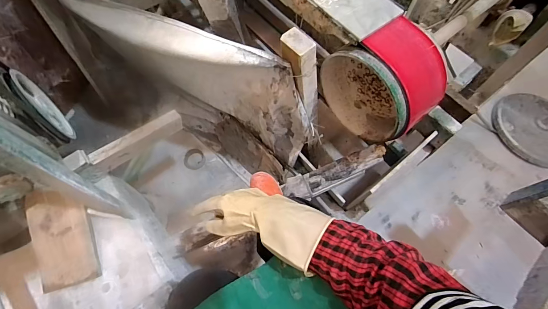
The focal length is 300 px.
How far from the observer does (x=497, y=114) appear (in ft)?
4.685

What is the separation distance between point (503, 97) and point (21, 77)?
1.898 m

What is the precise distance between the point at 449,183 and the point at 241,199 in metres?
1.196

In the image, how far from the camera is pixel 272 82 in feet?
2.663

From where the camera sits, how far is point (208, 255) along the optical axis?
1.177 meters

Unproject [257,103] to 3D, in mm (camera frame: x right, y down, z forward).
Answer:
(-49, -162, 935)

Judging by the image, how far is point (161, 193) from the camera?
1274 mm

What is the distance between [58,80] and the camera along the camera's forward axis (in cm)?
130.9

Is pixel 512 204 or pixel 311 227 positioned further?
pixel 512 204

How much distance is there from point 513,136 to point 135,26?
64.20 inches

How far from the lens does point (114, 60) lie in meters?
1.463

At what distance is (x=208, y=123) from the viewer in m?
1.351

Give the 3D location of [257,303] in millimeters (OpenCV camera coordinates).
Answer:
(-24, 228, 465)

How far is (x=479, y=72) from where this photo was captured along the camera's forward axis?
1.096 meters

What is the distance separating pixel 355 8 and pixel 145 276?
2.725 feet

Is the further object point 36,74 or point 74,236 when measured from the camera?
point 36,74

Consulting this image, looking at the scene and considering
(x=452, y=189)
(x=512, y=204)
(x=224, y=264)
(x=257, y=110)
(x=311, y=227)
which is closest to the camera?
(x=311, y=227)

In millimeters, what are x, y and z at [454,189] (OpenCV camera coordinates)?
(818, 155, 1308)

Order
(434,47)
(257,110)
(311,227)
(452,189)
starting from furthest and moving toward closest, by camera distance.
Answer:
(452,189) > (257,110) > (434,47) > (311,227)

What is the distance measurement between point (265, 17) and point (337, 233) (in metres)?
0.895

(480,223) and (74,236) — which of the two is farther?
(480,223)

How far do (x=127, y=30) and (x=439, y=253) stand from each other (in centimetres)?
135.4

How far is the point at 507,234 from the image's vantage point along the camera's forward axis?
114.3 centimetres
